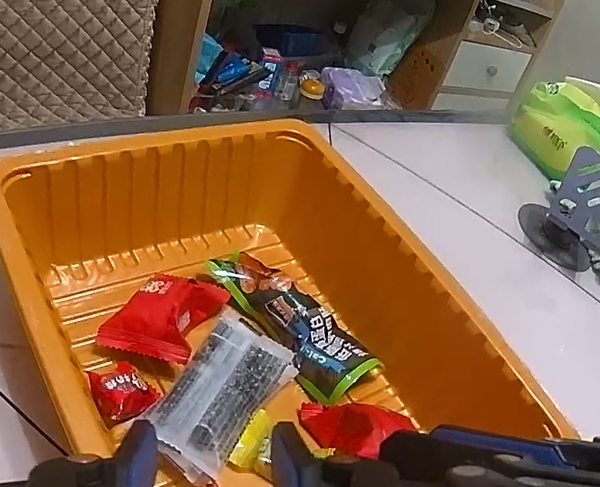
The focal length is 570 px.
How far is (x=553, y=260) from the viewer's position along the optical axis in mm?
492

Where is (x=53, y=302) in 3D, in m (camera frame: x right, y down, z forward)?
(-0.134, 0.031, 0.291)

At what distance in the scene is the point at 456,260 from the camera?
44.3cm

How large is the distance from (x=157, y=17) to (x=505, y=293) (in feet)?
2.636

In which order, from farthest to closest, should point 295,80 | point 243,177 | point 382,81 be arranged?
point 382,81, point 295,80, point 243,177

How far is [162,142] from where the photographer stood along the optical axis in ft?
1.044

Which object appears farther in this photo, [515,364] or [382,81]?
[382,81]

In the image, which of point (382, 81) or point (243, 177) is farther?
point (382, 81)

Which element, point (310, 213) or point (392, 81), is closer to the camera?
point (310, 213)

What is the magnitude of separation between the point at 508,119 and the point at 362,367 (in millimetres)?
519

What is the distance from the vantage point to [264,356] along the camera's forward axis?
0.940ft

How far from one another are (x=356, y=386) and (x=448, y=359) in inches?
2.17

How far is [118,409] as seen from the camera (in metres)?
0.242

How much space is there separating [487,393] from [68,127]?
1.127 ft

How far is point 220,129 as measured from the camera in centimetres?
34.5

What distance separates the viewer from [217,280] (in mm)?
327

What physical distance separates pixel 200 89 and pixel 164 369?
2.610 ft

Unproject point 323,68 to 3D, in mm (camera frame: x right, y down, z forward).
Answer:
(58, -386, 1233)

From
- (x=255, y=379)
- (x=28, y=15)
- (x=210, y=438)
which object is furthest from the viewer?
(x=28, y=15)

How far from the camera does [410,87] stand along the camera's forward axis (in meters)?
1.278

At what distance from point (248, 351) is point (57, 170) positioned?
0.451 ft

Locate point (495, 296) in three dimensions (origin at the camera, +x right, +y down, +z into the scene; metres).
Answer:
(0.152, 0.039, 0.427)

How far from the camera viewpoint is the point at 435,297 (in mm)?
308
